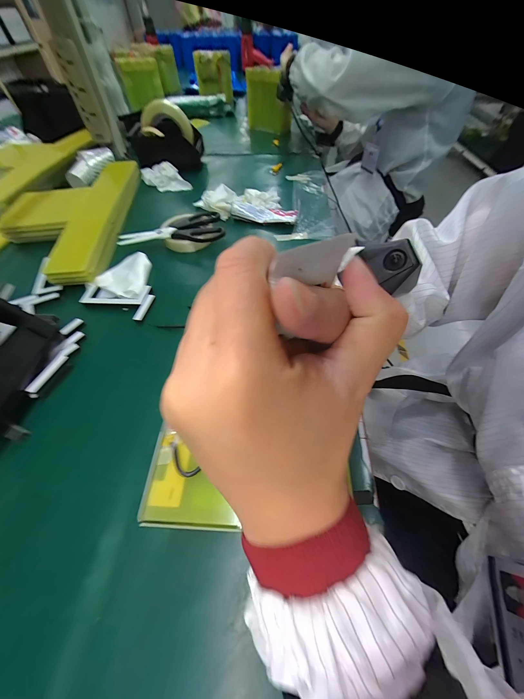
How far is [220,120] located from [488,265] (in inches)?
50.79

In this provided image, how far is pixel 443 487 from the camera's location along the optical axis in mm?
280

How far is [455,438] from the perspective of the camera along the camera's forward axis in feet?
0.99

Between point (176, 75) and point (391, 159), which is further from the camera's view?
point (176, 75)

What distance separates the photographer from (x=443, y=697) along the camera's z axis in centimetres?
7.3

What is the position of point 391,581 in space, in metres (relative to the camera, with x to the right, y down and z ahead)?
(0.047, 0.085, 0.087)

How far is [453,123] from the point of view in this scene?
643mm

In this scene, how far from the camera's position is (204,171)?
0.62 m

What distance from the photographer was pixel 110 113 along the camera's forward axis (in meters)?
0.62

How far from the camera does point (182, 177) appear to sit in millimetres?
610

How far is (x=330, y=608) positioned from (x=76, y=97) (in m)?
0.98

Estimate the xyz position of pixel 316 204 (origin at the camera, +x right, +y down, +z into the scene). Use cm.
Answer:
(12.1, -32.4, 52.6)

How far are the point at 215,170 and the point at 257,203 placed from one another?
32.1 centimetres

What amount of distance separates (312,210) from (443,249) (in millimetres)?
362

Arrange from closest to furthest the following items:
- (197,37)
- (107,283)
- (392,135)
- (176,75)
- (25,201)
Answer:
(107,283) → (25,201) → (392,135) → (176,75) → (197,37)

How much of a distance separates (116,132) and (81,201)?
1.251ft

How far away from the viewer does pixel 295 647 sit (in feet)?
0.27

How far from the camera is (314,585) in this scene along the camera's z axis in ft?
0.29

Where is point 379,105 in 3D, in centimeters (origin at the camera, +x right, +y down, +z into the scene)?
(29.8, -62.1, 60.0)

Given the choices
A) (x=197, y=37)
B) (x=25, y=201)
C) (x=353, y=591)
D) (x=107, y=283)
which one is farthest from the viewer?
(x=197, y=37)

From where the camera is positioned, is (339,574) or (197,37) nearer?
(339,574)

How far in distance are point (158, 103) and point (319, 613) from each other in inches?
34.38

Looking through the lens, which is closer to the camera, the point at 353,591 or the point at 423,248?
the point at 353,591
